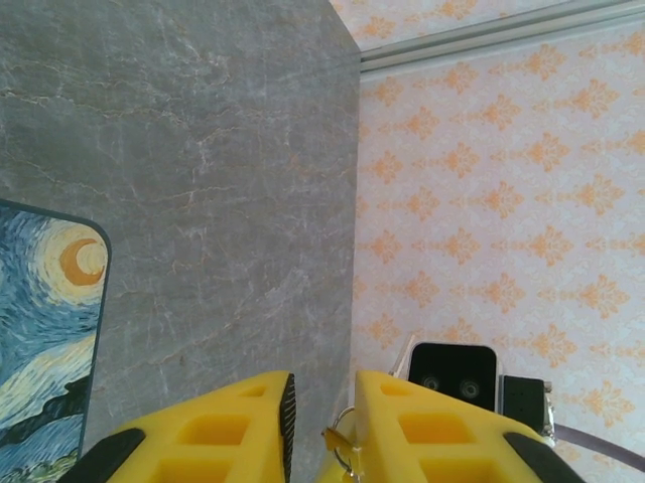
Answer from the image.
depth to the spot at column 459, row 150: 64.8 cm
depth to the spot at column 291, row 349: 46.1 cm
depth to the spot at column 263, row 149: 41.3 cm
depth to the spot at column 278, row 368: 43.3 cm
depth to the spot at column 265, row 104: 41.6 cm
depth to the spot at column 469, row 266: 62.0 cm
